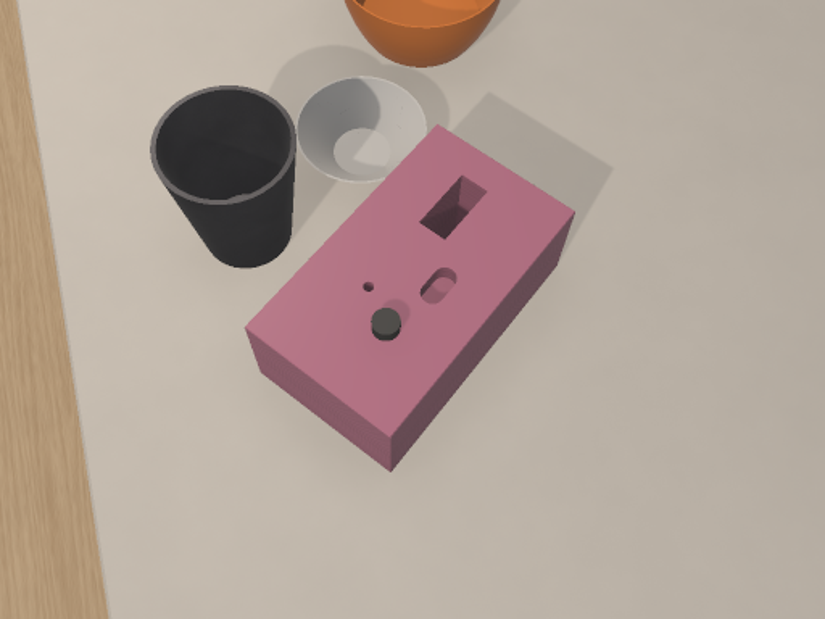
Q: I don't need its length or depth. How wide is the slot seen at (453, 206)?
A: 19 millimetres.
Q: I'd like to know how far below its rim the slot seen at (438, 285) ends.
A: 12 millimetres.
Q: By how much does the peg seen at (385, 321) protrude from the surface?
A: 8 millimetres.
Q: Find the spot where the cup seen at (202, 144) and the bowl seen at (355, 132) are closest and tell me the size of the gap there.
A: 20 millimetres.
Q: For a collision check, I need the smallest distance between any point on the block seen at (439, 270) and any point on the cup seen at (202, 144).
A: 36 millimetres.
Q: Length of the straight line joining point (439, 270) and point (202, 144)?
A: 167 millimetres.
